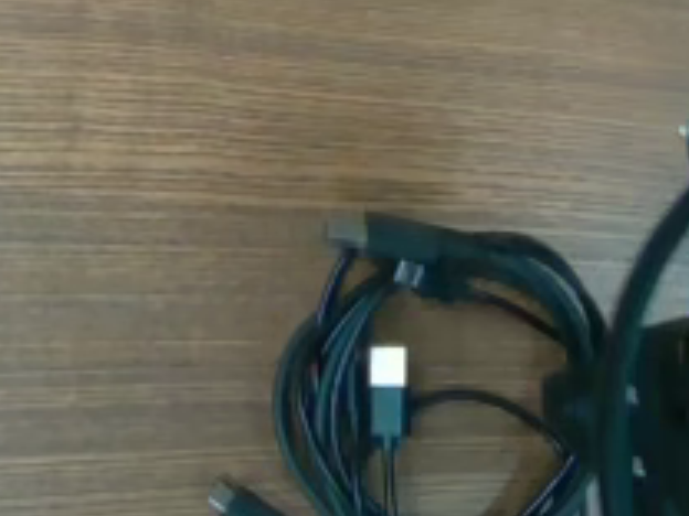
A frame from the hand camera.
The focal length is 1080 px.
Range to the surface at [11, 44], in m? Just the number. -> 0.342
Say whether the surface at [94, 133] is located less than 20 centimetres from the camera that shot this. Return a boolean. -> False
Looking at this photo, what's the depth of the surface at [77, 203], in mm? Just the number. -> 345
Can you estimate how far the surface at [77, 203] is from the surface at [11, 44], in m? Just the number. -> 0.055
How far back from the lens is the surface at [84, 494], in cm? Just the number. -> 33.8
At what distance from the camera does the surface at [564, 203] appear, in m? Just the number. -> 0.400
